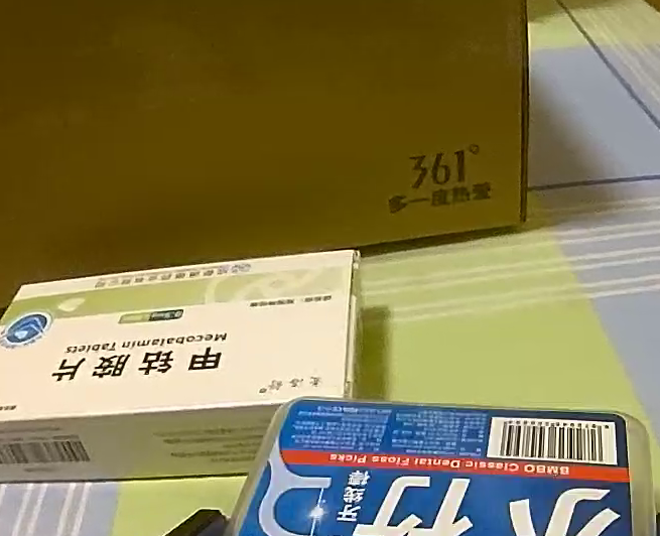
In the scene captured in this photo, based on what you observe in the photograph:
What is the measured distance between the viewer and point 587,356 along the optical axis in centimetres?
21.4

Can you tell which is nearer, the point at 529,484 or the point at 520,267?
the point at 529,484

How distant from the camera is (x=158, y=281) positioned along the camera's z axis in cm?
23.5

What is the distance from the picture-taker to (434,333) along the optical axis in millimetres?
233

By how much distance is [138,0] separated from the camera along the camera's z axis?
21.5cm

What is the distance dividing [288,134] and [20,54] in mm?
93

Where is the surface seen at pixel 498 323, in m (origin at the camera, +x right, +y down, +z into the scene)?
(0.053, 0.017, 0.233)

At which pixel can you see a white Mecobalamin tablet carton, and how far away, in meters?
(169, 370), 0.198 meters

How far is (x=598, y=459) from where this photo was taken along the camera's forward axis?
124 millimetres

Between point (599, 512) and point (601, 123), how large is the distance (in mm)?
270

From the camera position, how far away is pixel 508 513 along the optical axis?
0.117 meters

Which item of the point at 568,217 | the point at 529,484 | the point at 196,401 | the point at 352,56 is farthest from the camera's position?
the point at 568,217

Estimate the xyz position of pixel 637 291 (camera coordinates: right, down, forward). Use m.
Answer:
(0.101, 0.007, 0.236)

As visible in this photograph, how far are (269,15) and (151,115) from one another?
0.049 m

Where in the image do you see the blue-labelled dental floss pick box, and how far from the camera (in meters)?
(441, 521), 0.118 meters

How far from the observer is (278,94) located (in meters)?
0.237

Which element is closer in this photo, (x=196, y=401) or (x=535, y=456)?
(x=535, y=456)

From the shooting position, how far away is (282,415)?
0.147 m

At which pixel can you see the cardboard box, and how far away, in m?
(119, 88), 0.230 m

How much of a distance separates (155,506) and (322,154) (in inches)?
4.92
